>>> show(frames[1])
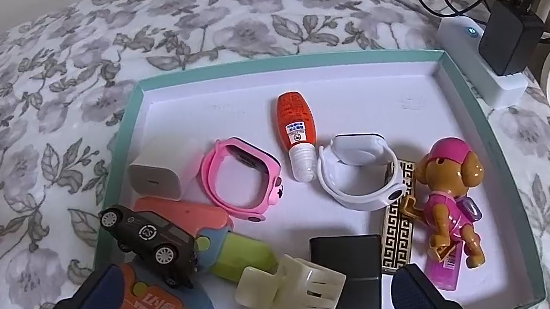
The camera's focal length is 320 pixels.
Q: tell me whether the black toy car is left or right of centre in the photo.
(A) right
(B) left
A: B
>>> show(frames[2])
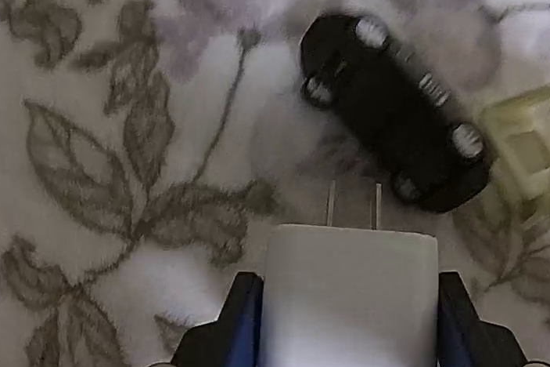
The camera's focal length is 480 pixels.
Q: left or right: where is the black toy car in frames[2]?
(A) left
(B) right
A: B
